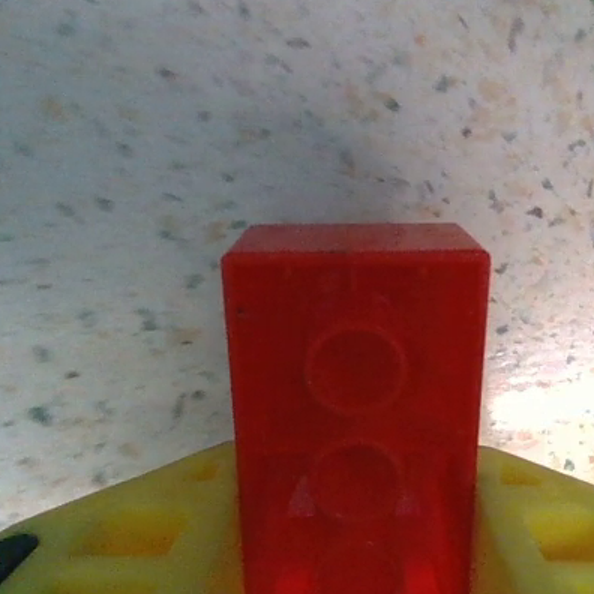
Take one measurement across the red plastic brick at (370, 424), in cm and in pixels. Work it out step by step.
Real size ≈ 3.1 cm
Edge pixels: (236, 424), (477, 424)
Size in pixels = 477 − 236 = 241 px
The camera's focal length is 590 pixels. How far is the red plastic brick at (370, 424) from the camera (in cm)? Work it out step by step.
Depth = focal length × real size / size in pixels = 590 × 3.1 / 241 = 7.6 cm
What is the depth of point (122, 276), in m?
0.098
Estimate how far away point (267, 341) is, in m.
0.072
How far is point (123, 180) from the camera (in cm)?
9.5
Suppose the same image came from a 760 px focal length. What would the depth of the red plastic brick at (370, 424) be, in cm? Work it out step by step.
Depth = focal length × real size / size in pixels = 760 × 3.1 / 241 = 9.8 cm
